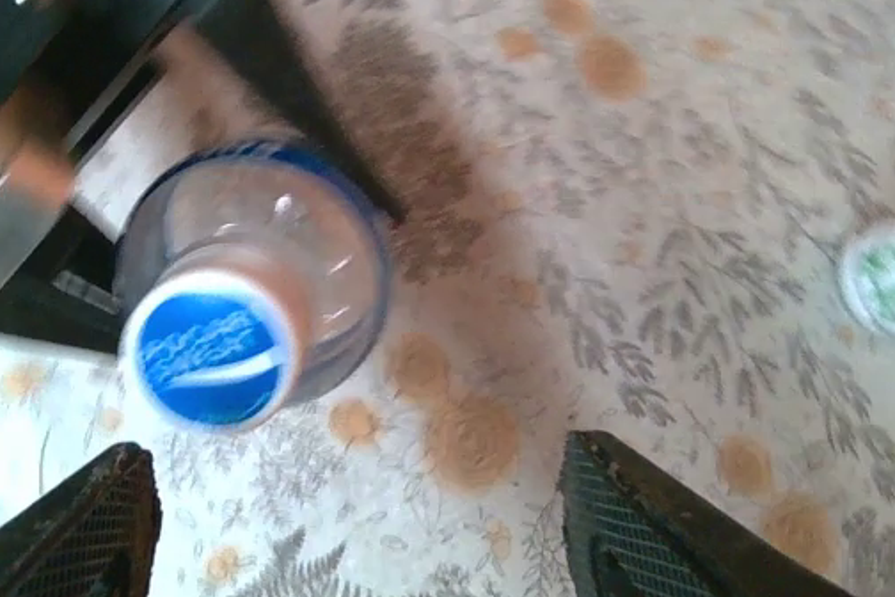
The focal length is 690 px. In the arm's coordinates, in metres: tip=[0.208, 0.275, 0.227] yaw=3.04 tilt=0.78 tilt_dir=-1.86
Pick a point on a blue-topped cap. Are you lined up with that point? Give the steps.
Blue-topped cap: pixel (212, 347)
Going straight down, the gripper lands at: (267, 458)
Offset right in the image: about -0.021 m
Offset up in the image: about 0.019 m
Image right, in the arm's axes = (cos(yaw), sin(yaw)) = (cos(3.04), sin(3.04)) = (-0.995, 0.101)
Image up, in the arm's axes = (-sin(yaw), cos(yaw)) = (-0.101, -0.995)
Move = offset right * image right + offset up * image up = -0.021 * (-0.995, 0.101) + 0.019 * (-0.101, -0.995) = (0.019, -0.021) m
Goal = tip + move = (0.208, 0.275) + (0.019, -0.021) = (0.227, 0.254) m
Length of the move = sqrt(0.019^2 + (-0.021)^2) = 0.028 m
Lined up (within 0.02 m)? 0.028 >= 0.02, so no
